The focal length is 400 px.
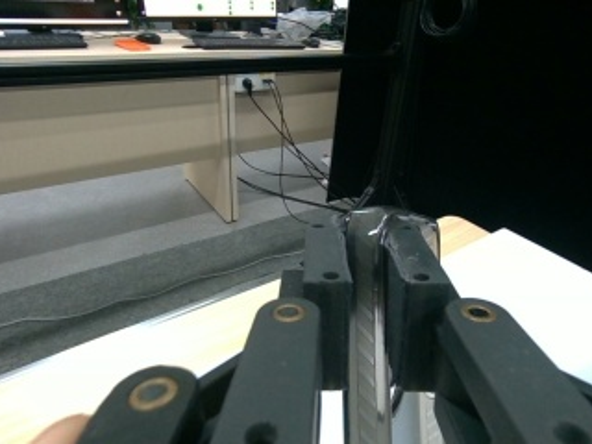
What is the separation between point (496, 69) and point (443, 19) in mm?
267

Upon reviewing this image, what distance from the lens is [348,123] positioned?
4.940 ft

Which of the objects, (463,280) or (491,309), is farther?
(463,280)

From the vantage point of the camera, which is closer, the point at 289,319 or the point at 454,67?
the point at 289,319

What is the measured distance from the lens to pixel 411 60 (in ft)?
4.293

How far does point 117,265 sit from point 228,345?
4.359 ft

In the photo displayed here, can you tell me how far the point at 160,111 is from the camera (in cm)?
151.8

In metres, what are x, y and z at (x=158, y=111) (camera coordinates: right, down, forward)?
(-0.503, -0.405, 1.513)

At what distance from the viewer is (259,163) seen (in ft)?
8.032

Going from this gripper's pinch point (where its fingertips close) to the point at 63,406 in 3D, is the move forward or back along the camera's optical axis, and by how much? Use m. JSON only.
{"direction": "forward", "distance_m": 0.260}

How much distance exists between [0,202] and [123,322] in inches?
44.72

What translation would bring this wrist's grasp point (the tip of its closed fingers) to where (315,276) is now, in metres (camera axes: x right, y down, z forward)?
(-0.014, 0.003, -0.031)

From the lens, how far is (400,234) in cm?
9.8

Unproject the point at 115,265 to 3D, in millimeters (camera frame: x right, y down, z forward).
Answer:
(-698, 169, 1612)

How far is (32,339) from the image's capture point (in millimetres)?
1294

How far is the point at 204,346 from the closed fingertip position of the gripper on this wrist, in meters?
0.365

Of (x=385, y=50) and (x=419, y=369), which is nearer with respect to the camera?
(x=419, y=369)

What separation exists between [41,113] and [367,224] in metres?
1.522

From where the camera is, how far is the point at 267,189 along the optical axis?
219.7 cm

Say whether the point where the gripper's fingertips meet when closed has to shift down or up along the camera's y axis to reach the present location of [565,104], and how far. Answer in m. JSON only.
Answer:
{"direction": "up", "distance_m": 0.306}

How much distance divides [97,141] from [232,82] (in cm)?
52.9

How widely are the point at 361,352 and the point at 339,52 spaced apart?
56.29 inches

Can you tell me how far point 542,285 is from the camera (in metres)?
0.501

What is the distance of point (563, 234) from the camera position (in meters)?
1.046

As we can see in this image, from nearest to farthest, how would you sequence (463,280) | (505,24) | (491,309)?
(491,309) → (463,280) → (505,24)

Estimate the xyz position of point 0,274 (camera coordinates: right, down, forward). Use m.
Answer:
(-1.083, 0.194, 1.552)

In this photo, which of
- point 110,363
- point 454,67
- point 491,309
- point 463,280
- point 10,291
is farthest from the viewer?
point 10,291
